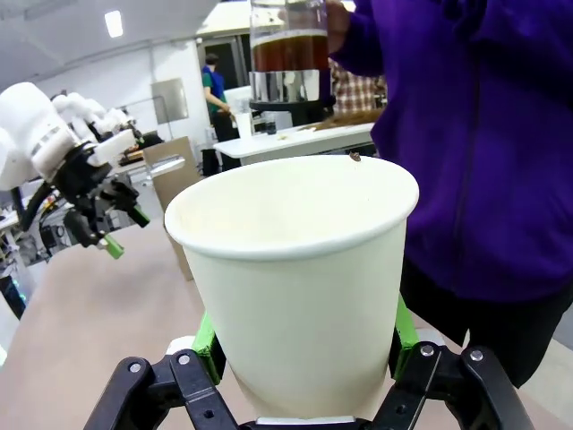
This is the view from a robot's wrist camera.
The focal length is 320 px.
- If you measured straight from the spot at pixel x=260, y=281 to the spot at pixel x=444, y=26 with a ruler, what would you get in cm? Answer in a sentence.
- The vector from the spot at pixel x=260, y=281 to the spot at pixel x=444, y=26 has a length of 31.8cm.
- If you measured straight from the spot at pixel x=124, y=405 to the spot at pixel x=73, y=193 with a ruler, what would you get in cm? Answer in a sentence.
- The vector from the spot at pixel x=124, y=405 to the spot at pixel x=73, y=193 has a length of 44.3cm.
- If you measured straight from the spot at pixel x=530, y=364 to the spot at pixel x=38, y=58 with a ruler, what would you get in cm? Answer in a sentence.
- The vector from the spot at pixel x=530, y=364 to the spot at pixel x=38, y=58 has a length of 594.3cm.
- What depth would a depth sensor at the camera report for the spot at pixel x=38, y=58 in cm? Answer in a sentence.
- The camera's distance to the spot at pixel x=38, y=58 comes out to 350.6cm.
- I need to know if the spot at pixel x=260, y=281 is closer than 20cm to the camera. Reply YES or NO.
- YES
